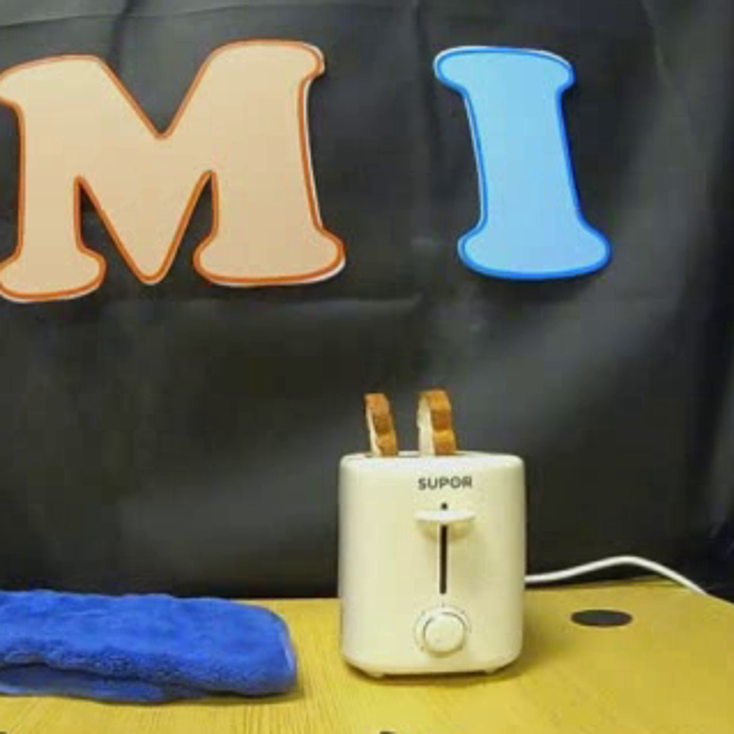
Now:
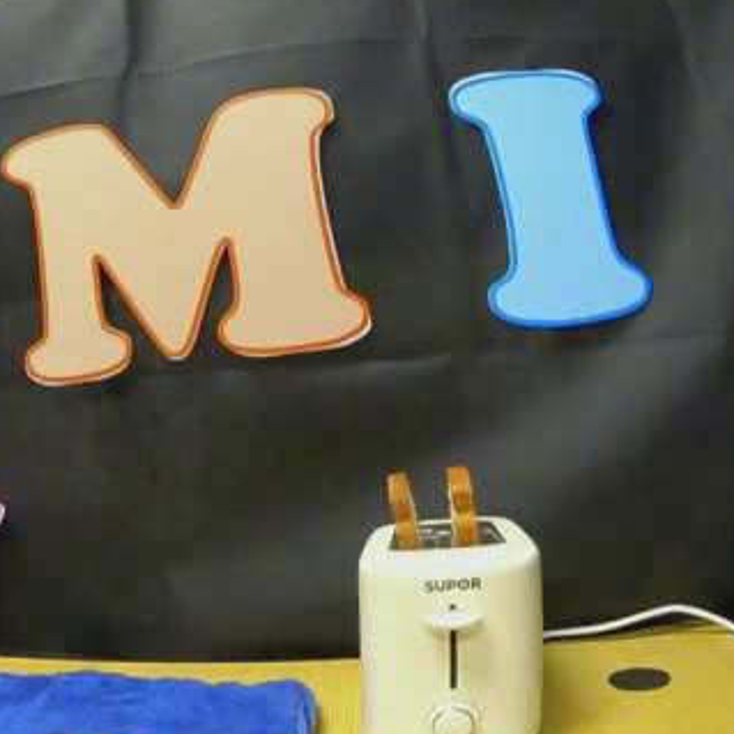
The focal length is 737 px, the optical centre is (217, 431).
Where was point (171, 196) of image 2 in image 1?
[159, 128]
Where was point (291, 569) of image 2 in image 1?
[246, 503]
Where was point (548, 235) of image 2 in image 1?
[518, 196]
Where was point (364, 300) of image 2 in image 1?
[339, 239]
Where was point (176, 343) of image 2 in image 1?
[150, 268]
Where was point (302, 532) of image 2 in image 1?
[258, 466]
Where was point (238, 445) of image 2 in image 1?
[200, 375]
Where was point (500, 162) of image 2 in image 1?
[477, 126]
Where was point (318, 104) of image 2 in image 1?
[310, 57]
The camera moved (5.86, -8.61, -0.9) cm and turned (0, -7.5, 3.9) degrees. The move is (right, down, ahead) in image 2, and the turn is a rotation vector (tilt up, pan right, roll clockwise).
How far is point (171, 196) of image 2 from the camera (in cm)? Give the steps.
In image 1: (159, 128)
Lens distortion: too large to triangulate
Estimated depth ≈ 79.3 cm
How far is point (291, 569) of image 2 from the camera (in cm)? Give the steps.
In image 1: (246, 503)
Lens distortion: too large to triangulate
Estimated depth ≈ 77.9 cm
